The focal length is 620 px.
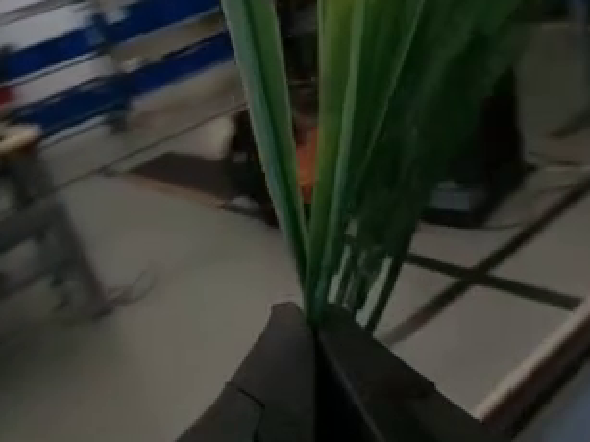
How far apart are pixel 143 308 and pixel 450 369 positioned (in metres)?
1.380

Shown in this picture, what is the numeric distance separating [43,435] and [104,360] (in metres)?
0.389

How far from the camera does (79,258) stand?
264.6 cm

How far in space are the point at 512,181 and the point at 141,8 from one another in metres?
3.715

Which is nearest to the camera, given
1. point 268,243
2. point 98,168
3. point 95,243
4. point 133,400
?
point 133,400

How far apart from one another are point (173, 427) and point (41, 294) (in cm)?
145.6

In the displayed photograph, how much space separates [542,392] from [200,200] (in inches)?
129.54

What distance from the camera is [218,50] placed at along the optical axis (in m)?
5.572

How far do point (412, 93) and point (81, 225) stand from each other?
12.892 ft

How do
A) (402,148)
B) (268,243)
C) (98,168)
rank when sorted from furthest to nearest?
(98,168) → (268,243) → (402,148)

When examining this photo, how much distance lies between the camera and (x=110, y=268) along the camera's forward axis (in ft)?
10.231

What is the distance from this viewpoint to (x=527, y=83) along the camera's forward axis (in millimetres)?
3954

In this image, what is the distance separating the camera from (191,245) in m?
3.118

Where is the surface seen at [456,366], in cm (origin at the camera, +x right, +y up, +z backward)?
(47.2, -42.7, -184.2)

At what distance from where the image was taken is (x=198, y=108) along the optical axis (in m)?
5.210

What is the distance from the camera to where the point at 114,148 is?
4.954 m

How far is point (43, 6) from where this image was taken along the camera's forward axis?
15.826 feet

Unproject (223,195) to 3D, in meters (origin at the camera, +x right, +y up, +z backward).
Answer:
(-0.419, 0.151, -3.623)

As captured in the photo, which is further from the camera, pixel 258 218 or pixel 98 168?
pixel 98 168

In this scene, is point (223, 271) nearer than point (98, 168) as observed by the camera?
Yes

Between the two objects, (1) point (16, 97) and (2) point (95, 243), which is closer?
(2) point (95, 243)

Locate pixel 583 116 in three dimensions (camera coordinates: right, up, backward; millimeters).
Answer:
(1469, 535, -3241)

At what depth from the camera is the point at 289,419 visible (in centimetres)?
6.6
